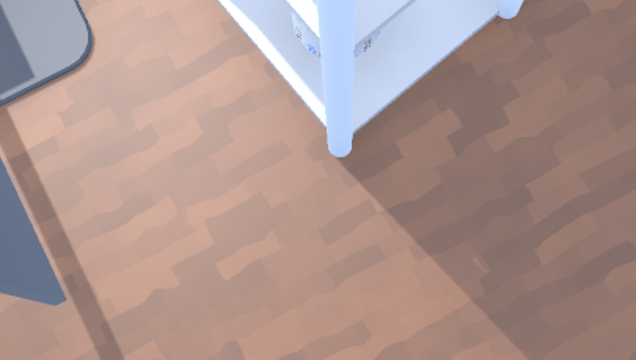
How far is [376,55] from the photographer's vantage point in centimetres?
96.8

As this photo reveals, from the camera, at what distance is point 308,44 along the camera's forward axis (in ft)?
3.110

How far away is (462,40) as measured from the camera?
969 mm

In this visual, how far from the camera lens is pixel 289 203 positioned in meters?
0.967

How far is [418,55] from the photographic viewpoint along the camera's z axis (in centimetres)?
96.8

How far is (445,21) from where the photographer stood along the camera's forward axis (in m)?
0.971

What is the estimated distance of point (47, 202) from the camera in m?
0.970

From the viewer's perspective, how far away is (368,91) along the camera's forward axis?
0.965m

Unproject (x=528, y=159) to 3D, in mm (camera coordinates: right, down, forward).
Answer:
(152, -15, 968)

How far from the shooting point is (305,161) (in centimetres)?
97.1
